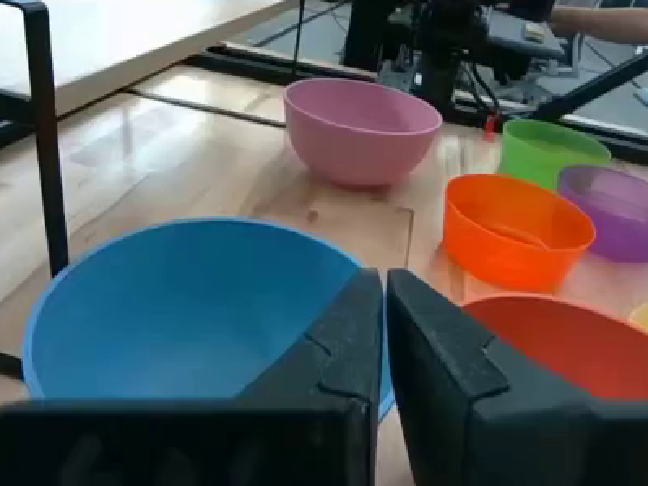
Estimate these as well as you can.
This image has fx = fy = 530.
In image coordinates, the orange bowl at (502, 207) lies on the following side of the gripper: right.
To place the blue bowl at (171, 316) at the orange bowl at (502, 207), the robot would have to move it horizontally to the right in the image.
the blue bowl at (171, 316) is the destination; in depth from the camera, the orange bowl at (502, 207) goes closer
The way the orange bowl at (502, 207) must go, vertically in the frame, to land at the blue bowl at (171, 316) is down.
